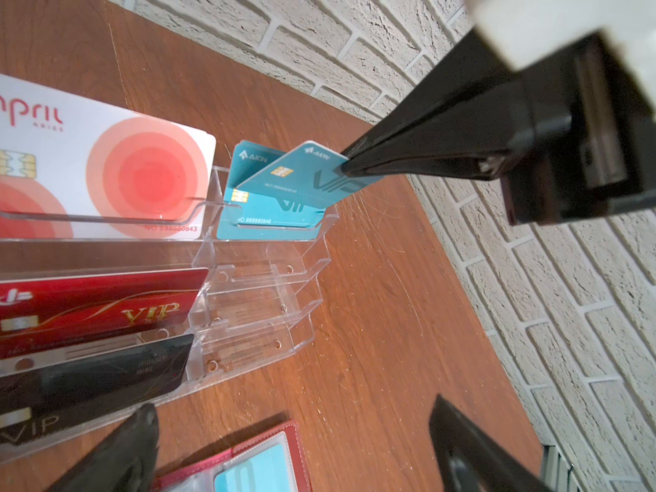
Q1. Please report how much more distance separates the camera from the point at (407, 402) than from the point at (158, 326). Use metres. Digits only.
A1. 0.181

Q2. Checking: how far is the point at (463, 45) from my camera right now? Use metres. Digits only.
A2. 0.112

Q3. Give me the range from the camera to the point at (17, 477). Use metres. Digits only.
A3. 0.108

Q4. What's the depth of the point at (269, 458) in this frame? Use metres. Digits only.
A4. 0.184

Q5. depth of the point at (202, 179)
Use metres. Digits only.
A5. 0.143

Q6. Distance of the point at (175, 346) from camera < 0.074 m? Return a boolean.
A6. False

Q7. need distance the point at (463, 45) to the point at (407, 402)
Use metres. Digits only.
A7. 0.335

